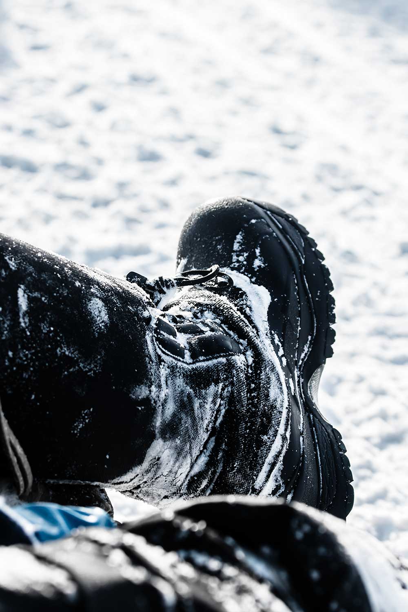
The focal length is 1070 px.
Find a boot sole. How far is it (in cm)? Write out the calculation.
Position in the image: (315, 354)
Edge pixels: (290, 215), (342, 516)
Size in the image = √((342 − 290)² + (516 − 215)²) = 305 px
Real size ≈ 29.0 cm
Distance = focal length × real size ÷ size in the image = 1070 × 29.0 ÷ 305 = 101.7 cm
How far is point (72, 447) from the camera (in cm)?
72.7
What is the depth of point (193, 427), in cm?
80.1
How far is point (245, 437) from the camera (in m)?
0.85
